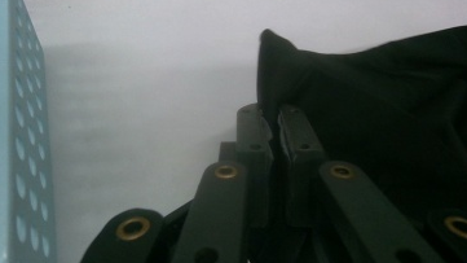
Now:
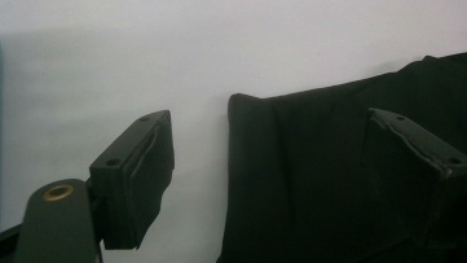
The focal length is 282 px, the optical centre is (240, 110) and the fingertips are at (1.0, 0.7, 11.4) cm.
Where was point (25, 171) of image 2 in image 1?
[66, 145]
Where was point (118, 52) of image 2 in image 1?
[131, 62]
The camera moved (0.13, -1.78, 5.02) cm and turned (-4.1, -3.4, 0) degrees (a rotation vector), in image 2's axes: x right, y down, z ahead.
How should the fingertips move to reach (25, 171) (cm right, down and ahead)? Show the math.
In image 1: (66, 145)
Lens distortion: small
Corrected for the turn = (66, 145) rotated by (4.1, 3.4, 0) degrees = (89, 124)
Disparity in x = 89 - 25 = 64 px
Pixels from centre = 89 - 240 = -151 px
Depth = (focal length · move right - pixels from centre · move ahead) / disparity = (282 · 0.13 - (-151) · 5.02) / 64 = (36.66 - (-758.02)) / 64 = 794.68 / 64 = 12.4 cm
Right of the camera = (x - centre x) · depth / focal length = (25 - 240) · 12.4 / 282 = -9.5 cm
Down from the camera = (y - centre y) · depth / focal length = (171 - 110) · 12.4 / 282 = 2.7 cm
Offset = (right, down, depth) - fingertips = (-9.5, 2.7, 12.4) - (1.0, 0.7, 11.4) = (-10.5, 2.0, 1.0) cm
Would the fingertips close on that exact spot? no
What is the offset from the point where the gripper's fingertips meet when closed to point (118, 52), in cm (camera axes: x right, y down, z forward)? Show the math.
In image 1: (131, 62)
Lens distortion: small
Corrected for the turn = (131, 62) rotated by (4.1, 3.4, 0) degrees = (148, 42)
Disparity in x = 148 - 118 = 30 px
Pixels from centre = 148 - 240 = -92 px
Depth = (focal length · move right - pixels from centre · move ahead) / disparity = (282 · 0.13 - (-92) · 5.02) / 30 = (36.66 - (-461.84)) / 30 = 498.5 / 30 = 16.6 cm
Right of the camera = (x - centre x) · depth / focal length = (118 - 240) · 16.6 / 282 = -7.2 cm
Down from the camera = (y - centre y) · depth / focal length = (52 - 110) · 16.6 / 282 = -3.4 cm
Offset = (right, down, depth) - fingertips = (-7.2, -3.4, 16.6) - (1.0, 0.7, 11.4) = (-8.2, -4.1, 5.2) cm
Would the fingertips close on that exact spot? no
